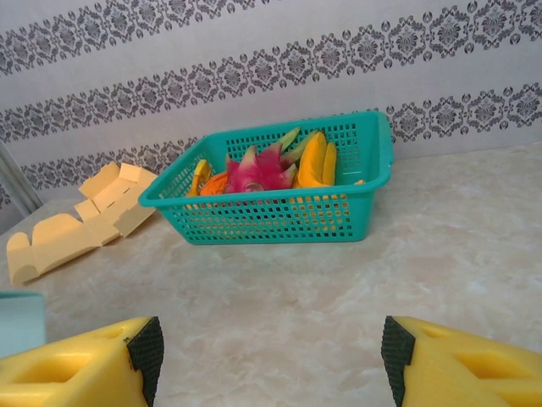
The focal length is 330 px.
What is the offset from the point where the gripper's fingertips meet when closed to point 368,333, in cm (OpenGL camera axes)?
(9.7, -9.1, -23.8)

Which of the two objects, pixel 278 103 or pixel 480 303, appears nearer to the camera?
pixel 480 303

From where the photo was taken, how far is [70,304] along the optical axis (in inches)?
18.93

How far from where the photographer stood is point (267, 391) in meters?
0.305

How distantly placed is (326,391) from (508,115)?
528 mm

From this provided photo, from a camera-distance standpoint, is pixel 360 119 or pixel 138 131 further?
pixel 138 131

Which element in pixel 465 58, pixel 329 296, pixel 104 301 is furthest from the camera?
pixel 465 58

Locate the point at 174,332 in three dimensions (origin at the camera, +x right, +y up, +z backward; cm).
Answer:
(-11.4, -14.8, -39.1)

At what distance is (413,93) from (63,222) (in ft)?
2.361

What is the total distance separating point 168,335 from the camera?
390mm

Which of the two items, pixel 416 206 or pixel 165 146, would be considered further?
pixel 165 146

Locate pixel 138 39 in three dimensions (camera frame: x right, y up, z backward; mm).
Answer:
(-242, 305, -602)

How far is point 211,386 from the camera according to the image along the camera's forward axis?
0.322 metres

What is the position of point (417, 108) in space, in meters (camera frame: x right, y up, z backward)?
(0.252, 0.170, -0.568)

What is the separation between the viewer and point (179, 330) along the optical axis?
39.2 cm

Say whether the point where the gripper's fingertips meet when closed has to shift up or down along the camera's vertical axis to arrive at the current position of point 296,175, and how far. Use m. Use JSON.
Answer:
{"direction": "up", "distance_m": 0.084}

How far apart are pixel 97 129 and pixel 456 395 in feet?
2.653

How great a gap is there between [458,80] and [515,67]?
78 millimetres

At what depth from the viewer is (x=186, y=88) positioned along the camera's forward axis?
63.4 cm

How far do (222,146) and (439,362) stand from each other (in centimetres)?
63.0

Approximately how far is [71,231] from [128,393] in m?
0.715

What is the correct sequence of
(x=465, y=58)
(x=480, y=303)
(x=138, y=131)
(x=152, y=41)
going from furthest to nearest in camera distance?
1. (x=138, y=131)
2. (x=152, y=41)
3. (x=465, y=58)
4. (x=480, y=303)

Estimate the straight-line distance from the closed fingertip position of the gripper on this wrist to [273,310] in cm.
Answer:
30.4

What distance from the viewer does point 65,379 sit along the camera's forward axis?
2.84 inches

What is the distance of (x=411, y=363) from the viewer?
76 mm

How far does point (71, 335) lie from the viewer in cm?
42.6

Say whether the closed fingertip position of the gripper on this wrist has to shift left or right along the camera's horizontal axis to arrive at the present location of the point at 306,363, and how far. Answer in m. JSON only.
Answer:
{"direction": "right", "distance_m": 0.033}
